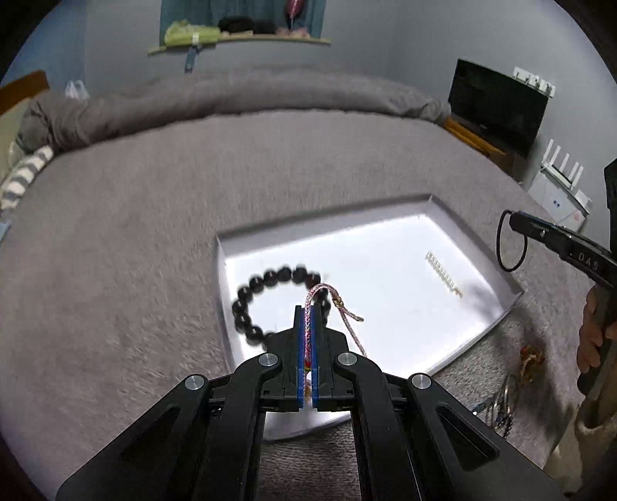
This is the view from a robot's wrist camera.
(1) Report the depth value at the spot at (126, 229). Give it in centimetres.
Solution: 25.2
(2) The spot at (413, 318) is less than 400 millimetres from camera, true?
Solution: yes
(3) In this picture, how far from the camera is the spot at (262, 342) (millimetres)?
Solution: 178
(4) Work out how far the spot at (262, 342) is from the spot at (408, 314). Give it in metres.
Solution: 0.135
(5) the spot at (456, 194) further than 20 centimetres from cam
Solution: yes
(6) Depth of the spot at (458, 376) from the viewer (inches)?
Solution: 6.2
